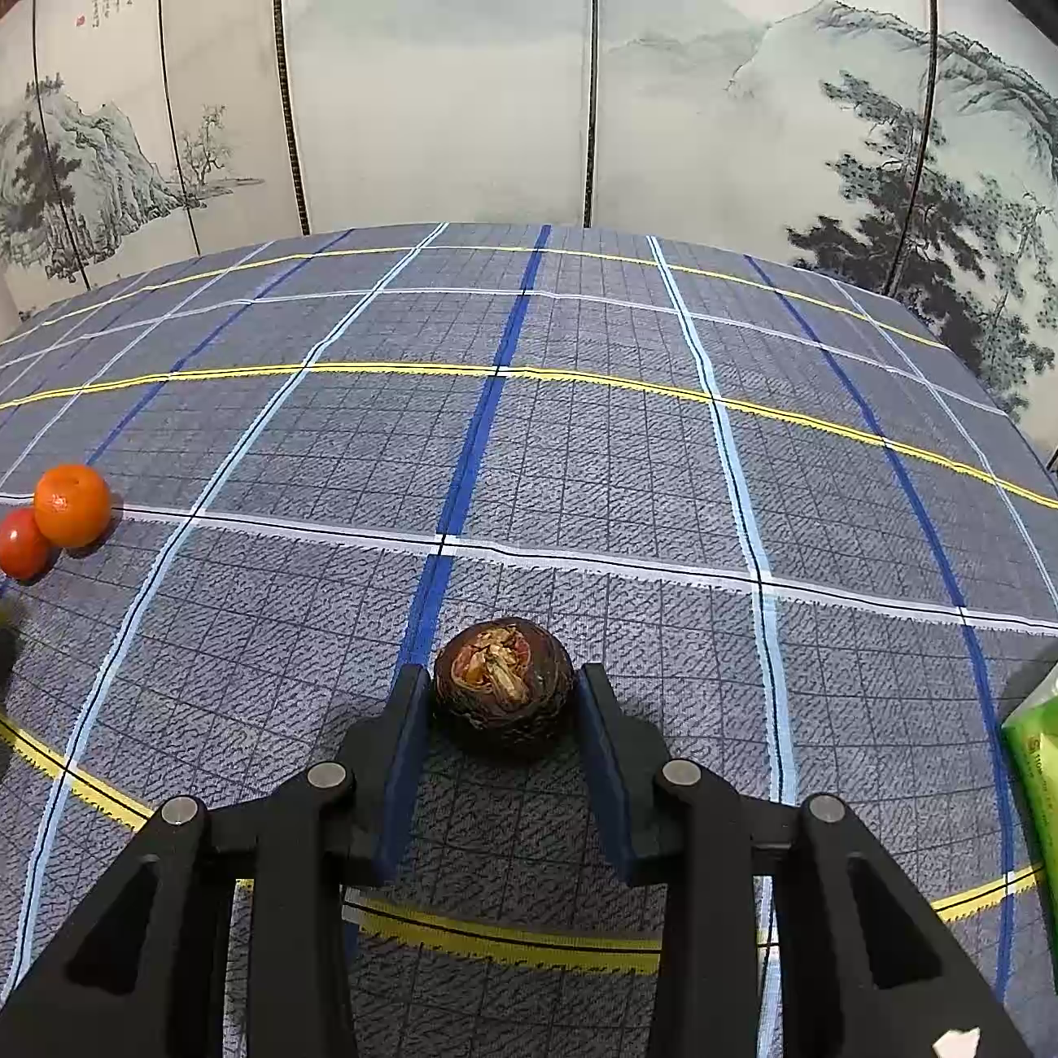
The orange at (x=74, y=504), compared to the dark brown round fruit at (x=503, y=677), appears on the left side in the image.
Toward the dark brown round fruit at (x=503, y=677), the orange at (x=74, y=504) must move in the image in this vertical direction: down.
